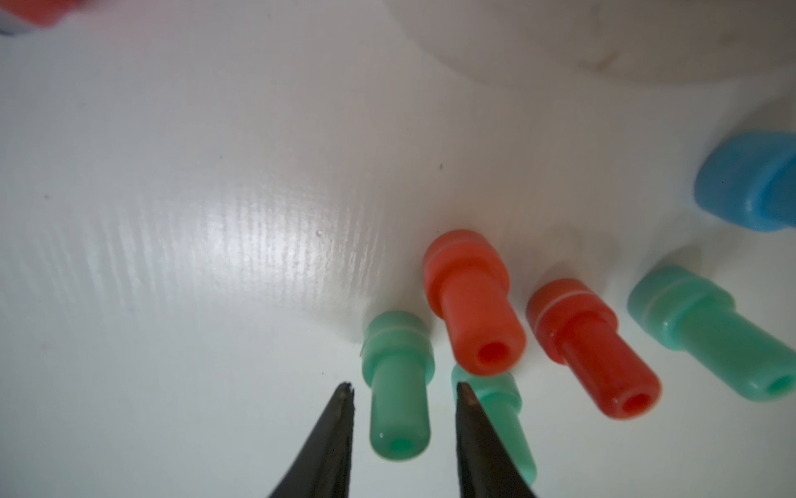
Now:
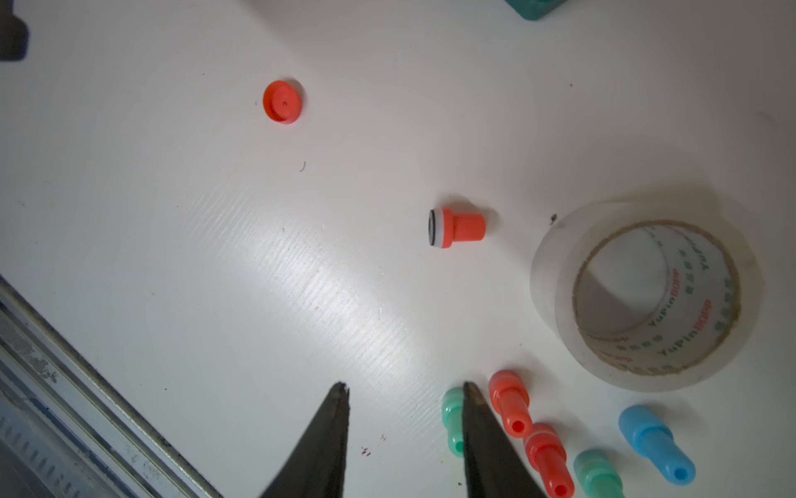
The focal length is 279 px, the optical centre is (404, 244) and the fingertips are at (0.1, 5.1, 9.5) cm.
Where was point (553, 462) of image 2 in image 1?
[592, 343]
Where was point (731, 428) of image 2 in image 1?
out of view
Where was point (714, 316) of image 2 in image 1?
out of view
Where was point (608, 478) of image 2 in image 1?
[705, 306]
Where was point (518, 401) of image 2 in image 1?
[486, 289]
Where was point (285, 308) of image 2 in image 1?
out of view
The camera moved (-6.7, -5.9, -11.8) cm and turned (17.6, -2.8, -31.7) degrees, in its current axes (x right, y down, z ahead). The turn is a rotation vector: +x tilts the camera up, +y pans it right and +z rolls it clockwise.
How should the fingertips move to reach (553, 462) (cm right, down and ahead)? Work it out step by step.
Match in image 1: (592, 343)
Lens distortion: small, but non-square pixels can throw off triangulation
Estimated depth ≈ 18.5 cm
Right of the camera ≈ 9.9 cm
Down from the camera ≈ 13.5 cm
Offset = (right, down, depth) - fingertips = (9.9, 13.5, 18.5) - (0.1, 5.1, 9.5) = (9.8, 8.4, 9.0) cm
Between the fingers? no
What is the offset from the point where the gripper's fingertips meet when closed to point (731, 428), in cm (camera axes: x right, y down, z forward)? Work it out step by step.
Match in image 1: out of view, so can't triangulate
Estimated depth ≈ 19.5 cm
Right of the camera ≈ 22.9 cm
Down from the camera ≈ 12.1 cm
Offset = (right, down, depth) - fingertips = (22.9, 12.1, 19.5) - (0.1, 5.1, 9.5) = (22.8, 7.0, 10.0) cm
Between the fingers? no
